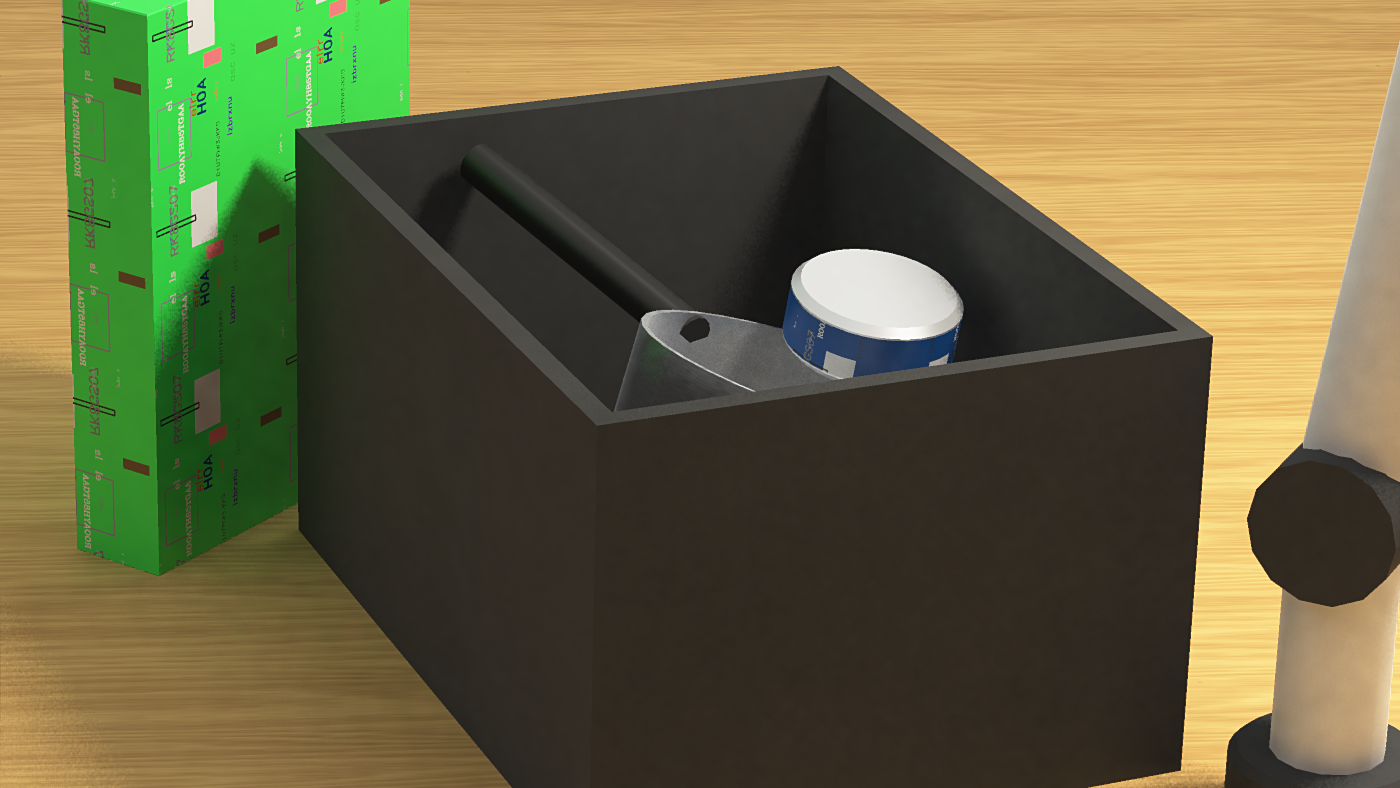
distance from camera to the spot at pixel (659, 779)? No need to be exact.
~2.0 m
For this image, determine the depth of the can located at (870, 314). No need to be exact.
~2.2 m
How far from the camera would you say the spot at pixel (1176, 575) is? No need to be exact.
~2.1 m
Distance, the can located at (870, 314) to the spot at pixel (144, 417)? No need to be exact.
~0.4 m
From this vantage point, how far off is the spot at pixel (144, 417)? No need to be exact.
~2.3 m
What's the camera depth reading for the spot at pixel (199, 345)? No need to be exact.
~2.3 m
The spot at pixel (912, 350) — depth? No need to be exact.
~2.2 m
